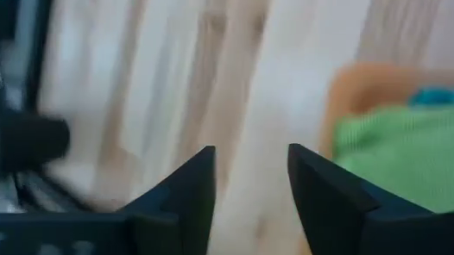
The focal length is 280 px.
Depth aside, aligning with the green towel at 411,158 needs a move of 94 millimetres right and 23 millimetres down.
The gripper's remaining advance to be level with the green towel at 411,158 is 40 millimetres.
